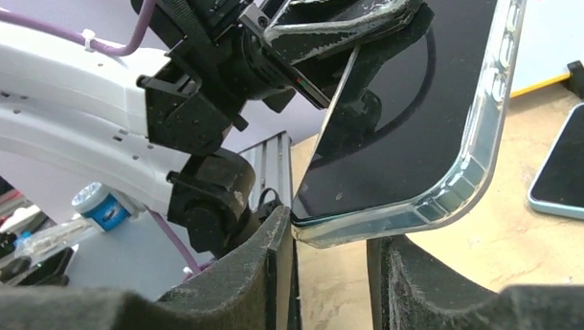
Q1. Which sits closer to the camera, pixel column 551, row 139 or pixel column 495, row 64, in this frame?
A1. pixel column 495, row 64

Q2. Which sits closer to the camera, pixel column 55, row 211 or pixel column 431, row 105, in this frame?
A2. pixel column 431, row 105

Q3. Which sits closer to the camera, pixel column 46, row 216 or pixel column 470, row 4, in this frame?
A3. pixel column 470, row 4

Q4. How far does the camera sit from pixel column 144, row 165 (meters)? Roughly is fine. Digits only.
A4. 0.40

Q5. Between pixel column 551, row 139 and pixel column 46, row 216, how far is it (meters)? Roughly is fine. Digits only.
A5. 1.14

